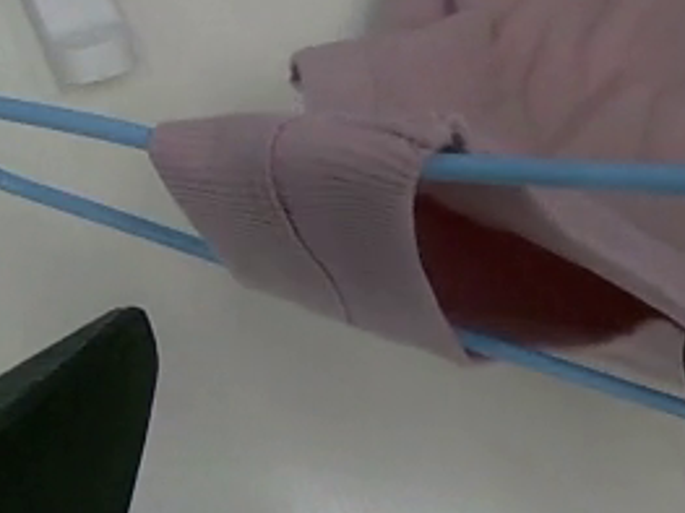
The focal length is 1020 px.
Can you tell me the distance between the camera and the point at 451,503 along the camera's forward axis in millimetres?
401

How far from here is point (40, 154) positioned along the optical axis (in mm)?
414

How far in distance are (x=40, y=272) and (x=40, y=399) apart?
0.300m

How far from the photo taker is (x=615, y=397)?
42.3 cm

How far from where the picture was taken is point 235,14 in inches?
17.53

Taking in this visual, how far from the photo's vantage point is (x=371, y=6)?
1.501ft

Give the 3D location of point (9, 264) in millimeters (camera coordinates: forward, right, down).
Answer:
(401, -126, 3)

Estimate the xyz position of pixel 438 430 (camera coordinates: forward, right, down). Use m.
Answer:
(0.408, 0.039, 0.070)

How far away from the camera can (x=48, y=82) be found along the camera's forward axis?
0.424 m

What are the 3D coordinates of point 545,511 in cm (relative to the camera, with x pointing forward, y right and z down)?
(40.6, 8.2, 10.2)

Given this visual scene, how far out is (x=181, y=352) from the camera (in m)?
0.401

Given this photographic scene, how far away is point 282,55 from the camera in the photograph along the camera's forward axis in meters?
0.443

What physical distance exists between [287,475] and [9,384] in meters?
0.284

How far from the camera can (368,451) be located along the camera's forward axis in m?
0.401
